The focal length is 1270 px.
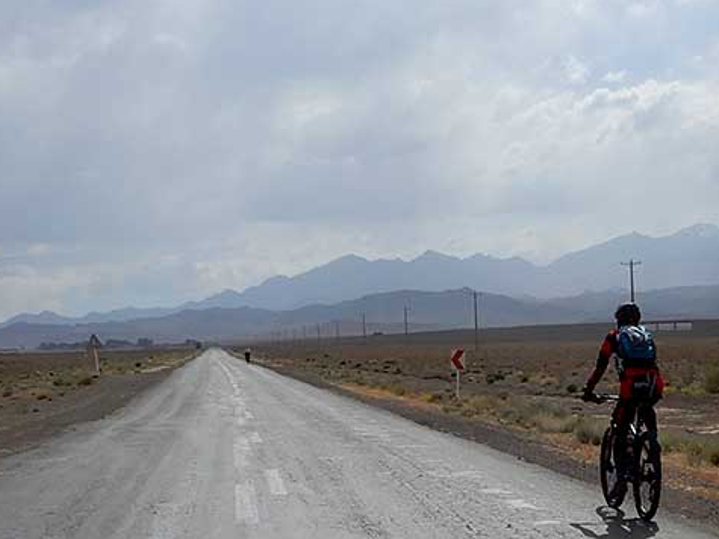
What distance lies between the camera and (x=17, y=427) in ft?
102

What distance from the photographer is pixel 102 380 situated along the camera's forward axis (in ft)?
236

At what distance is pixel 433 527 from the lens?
37.8ft

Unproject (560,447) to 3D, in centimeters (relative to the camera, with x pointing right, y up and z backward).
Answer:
(353, -310, -2175)

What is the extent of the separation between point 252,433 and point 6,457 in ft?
16.6

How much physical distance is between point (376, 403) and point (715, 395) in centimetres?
1280

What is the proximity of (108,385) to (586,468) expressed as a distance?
48280 mm

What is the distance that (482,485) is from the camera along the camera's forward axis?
15.0m

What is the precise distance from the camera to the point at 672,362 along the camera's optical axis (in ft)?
246

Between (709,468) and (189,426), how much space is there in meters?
13.1

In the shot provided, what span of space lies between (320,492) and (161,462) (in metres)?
5.36

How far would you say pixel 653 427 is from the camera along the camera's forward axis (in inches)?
478

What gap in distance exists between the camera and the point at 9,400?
50.8 meters

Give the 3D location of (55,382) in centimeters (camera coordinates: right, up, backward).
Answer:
(-1566, -599, -6940)

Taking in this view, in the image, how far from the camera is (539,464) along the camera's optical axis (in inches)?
722

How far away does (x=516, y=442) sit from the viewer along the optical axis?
73.9 ft

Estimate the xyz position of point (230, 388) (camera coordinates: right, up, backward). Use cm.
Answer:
(-487, -470, -5088)

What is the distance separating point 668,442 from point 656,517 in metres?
11.1
